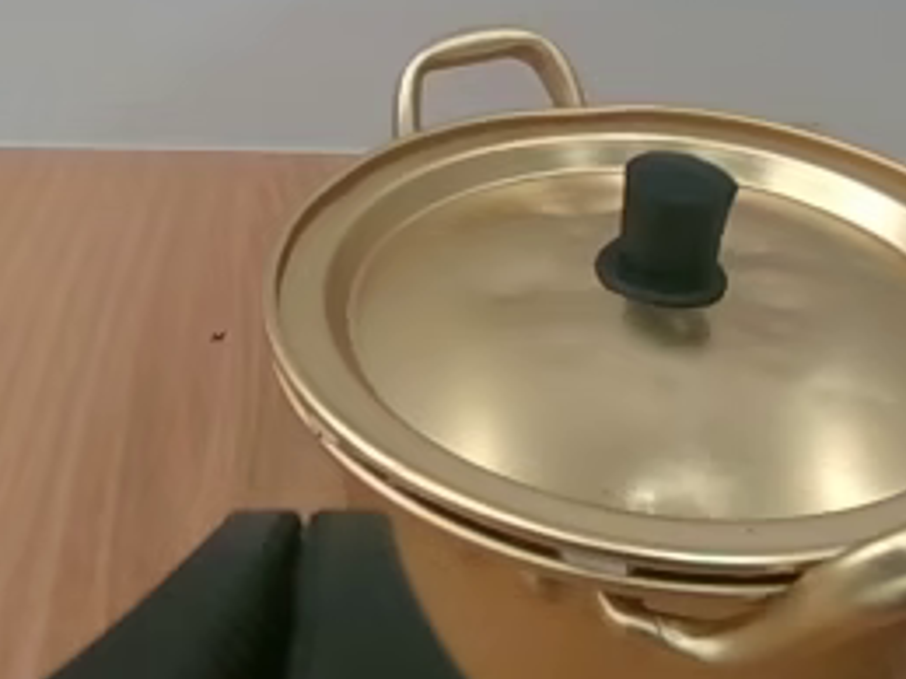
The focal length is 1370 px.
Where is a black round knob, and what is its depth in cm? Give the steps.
Pixel: (659, 260)
Opposite edges: (656, 301), (681, 156)
Apparent span = √((681 - 656)² + (301 - 156)²) = 147 px
Physical span ≈ 3.0 cm
Depth = focal length × physical span / apparent span = 1370 × 3.0 / 147 = 28.0 cm
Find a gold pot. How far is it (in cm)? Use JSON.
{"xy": [704, 393], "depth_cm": 25.7}
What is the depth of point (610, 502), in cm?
23.6
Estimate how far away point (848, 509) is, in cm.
23.1
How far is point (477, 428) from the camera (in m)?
0.254
